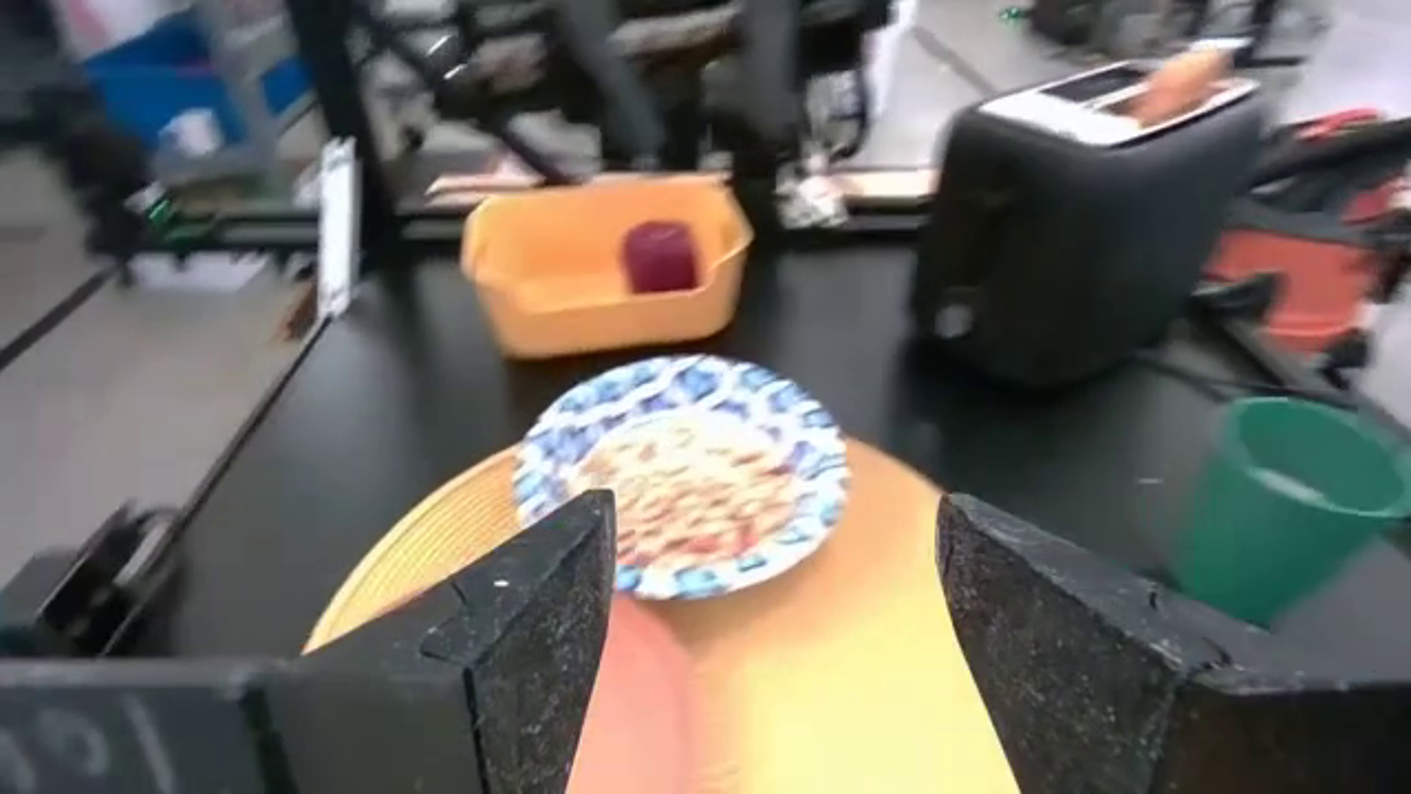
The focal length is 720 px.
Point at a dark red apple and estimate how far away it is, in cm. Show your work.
Location: (658, 243)
Opposite edges: (622, 256), (695, 256)
Size in the image = 695 - 622 = 73 px
True size ≈ 5.5 cm
Depth = focal length · true size / size in the image = 720 · 5.5 / 73 = 54.2 cm
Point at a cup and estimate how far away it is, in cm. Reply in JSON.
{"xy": [1315, 444], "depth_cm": 35.4}
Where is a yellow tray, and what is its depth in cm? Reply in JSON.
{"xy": [841, 695], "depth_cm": 34.0}
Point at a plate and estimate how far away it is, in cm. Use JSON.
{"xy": [669, 384], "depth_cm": 46.8}
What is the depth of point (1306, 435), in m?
0.354
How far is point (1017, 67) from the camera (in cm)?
404.8
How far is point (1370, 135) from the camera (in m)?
1.581
